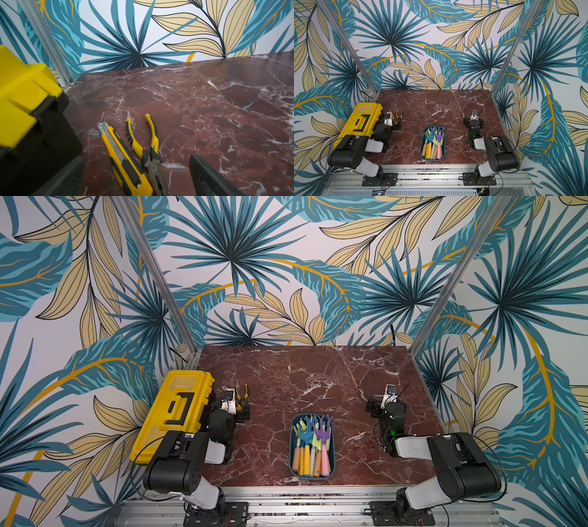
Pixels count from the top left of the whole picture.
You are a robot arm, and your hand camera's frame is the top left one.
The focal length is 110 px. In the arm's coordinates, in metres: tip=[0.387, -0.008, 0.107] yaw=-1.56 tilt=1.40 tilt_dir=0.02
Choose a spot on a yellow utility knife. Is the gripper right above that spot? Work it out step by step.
Yellow utility knife: pixel (124, 161)
Where the gripper would land: (141, 191)
Gap right in the picture: about -0.025 m
Gap up in the picture: about 0.036 m
Picture right, in the arm's axes = (cos(yaw), sin(yaw)) = (cos(-1.56), sin(-1.56)) = (0.011, -1.000)
Picture up, in the arm's axes = (-sin(yaw), cos(yaw)) = (1.000, 0.011)
Move = gap right * picture right + gap up * picture up = -0.025 * (0.011, -1.000) + 0.036 * (1.000, 0.011) = (0.036, 0.025) m
Goal = tip + move = (0.387, -0.008) + (0.036, 0.025) = (0.423, 0.017) m
Distance to move = sqrt(0.036^2 + 0.025^2) = 0.044 m
Lined up (within 0.02 m)? 0.044 >= 0.02, so no
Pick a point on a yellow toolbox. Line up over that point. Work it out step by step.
Yellow toolbox: pixel (14, 101)
Where the gripper would land: (141, 191)
Gap right in the picture: about -0.097 m
Gap up in the picture: about 0.024 m
Picture right, in the arm's axes = (cos(yaw), sin(yaw)) = (cos(-1.56), sin(-1.56)) = (0.011, -1.000)
Picture up, in the arm's axes = (-sin(yaw), cos(yaw)) = (1.000, 0.011)
Move = gap right * picture right + gap up * picture up = -0.097 * (0.011, -1.000) + 0.024 * (1.000, 0.011) = (0.023, 0.097) m
Goal = tip + move = (0.387, -0.008) + (0.023, 0.097) = (0.410, 0.089) m
Distance to move = sqrt(0.023^2 + 0.097^2) = 0.100 m
Lined up before the move (within 0.02 m)? 0.100 >= 0.02, so no
